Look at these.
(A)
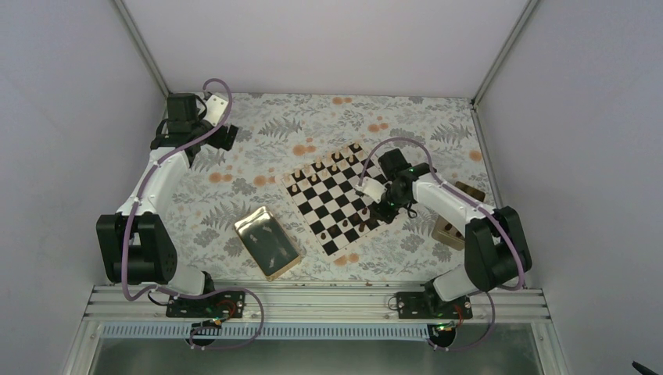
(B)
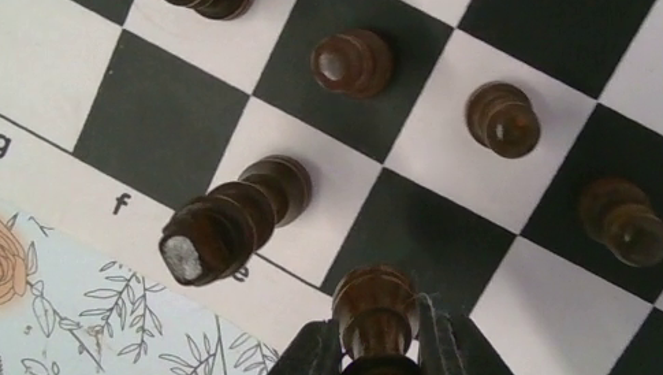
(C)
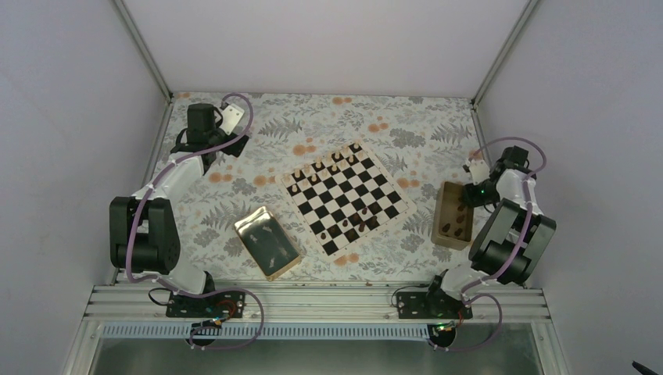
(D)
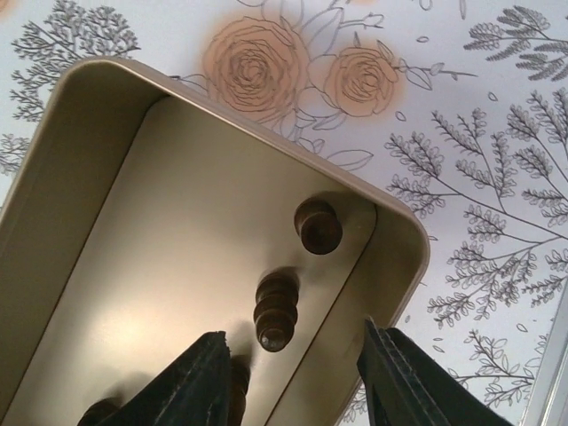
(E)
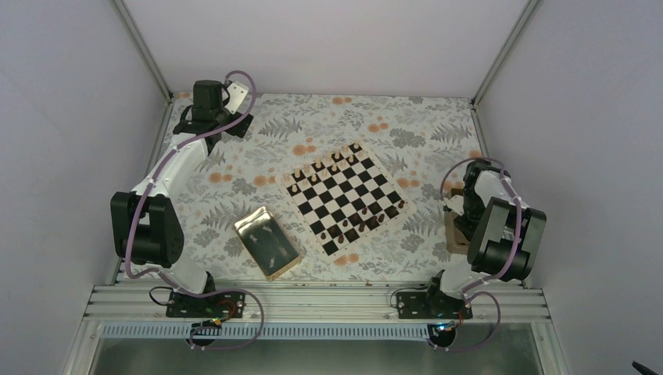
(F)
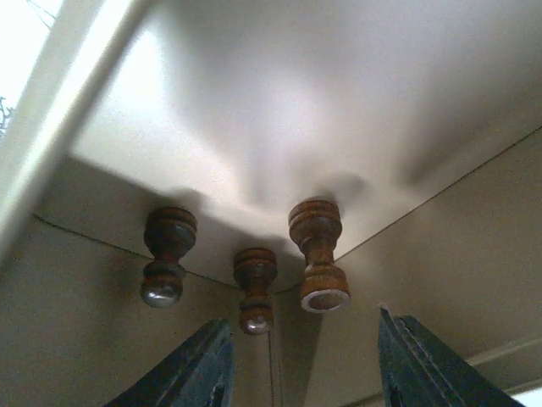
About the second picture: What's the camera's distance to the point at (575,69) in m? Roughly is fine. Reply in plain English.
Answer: The depth is 0.13 m.
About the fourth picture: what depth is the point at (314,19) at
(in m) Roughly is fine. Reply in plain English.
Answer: Depth: 0.14 m.
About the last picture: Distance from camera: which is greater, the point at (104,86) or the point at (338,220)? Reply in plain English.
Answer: The point at (338,220) is the farther one.
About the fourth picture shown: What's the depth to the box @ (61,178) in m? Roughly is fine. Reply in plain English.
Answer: About 0.11 m.
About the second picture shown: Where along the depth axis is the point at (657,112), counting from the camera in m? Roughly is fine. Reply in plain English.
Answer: It's 0.13 m away.
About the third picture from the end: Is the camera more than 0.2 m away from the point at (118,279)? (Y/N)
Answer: N.
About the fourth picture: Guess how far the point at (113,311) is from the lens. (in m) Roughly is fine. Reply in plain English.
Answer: About 0.16 m.
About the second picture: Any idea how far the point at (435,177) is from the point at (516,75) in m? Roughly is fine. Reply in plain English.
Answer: Around 0.03 m.
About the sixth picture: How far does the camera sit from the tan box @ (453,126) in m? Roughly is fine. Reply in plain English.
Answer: Roughly 0.09 m.
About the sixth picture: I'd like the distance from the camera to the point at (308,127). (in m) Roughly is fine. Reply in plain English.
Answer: Roughly 0.09 m from the viewpoint.
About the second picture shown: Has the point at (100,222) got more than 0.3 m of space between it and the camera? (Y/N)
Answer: N.
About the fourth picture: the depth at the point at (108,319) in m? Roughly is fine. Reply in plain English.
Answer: It's roughly 0.16 m from the lens.
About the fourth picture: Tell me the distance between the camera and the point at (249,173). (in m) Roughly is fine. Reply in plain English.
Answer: Somewhere near 0.15 m.
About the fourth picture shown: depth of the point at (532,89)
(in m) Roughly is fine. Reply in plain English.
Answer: It's about 0.15 m away.
